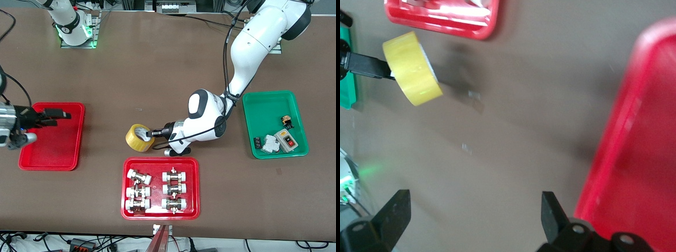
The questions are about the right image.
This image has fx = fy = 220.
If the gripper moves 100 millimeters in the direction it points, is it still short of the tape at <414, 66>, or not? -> Yep.
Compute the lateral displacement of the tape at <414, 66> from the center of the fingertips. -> Left: 10.5 centimeters.
